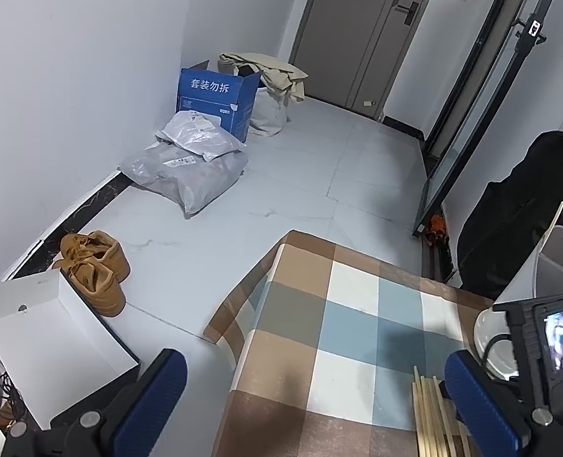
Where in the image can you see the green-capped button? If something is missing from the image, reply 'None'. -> None
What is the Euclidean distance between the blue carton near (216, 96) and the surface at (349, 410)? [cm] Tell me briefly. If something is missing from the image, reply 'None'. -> About 110.5 cm, straight-line.
